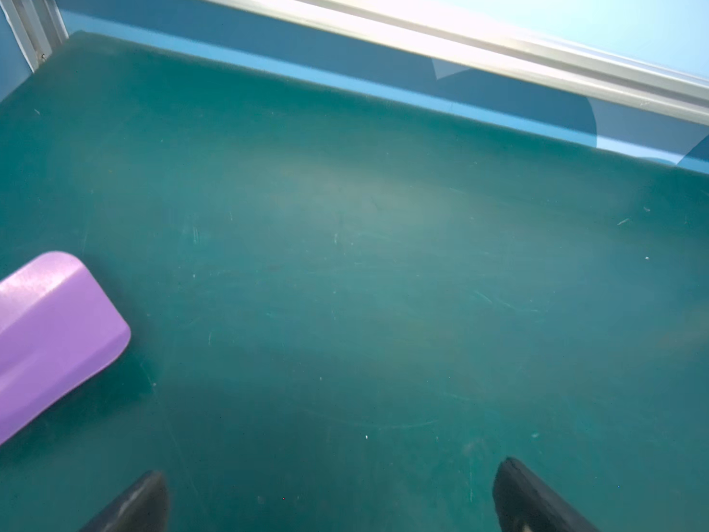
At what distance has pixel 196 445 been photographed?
143mm

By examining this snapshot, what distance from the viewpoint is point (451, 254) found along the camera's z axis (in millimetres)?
272

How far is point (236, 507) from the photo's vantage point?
13.3cm

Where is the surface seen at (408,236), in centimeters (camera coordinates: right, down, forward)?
(4.2, -2.0, 27.1)

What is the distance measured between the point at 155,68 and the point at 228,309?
0.28 meters

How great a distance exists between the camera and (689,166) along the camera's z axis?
19.15 inches

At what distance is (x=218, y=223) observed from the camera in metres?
0.23

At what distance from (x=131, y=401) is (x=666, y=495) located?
0.30m

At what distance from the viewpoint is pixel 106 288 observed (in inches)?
6.97

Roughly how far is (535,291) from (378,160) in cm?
17.5

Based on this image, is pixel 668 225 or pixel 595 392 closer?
pixel 595 392

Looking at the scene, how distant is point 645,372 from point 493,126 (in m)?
0.29

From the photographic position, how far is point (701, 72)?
41.4 cm

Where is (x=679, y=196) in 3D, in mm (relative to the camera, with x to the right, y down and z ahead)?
(383, -75, 435)

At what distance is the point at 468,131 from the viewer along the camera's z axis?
1.324 ft

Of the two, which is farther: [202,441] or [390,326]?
[390,326]

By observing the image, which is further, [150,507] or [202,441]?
[202,441]

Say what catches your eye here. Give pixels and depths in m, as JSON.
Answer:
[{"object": "purple scoop", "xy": [10, 362], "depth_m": 0.124}]
